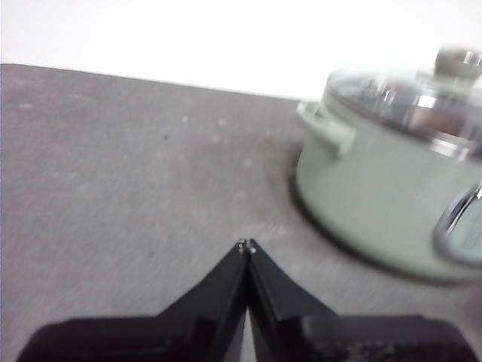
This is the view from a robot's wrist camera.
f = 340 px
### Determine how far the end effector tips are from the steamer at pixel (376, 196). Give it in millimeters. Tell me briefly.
Distance is 204 mm.

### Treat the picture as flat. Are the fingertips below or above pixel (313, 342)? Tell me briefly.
The fingertips appear above pixel (313, 342) in the picture.

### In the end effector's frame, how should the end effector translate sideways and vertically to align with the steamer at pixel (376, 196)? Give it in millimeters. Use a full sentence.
Move the gripper 114 mm to the right and 46 mm down.

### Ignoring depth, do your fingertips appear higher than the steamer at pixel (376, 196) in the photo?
No.

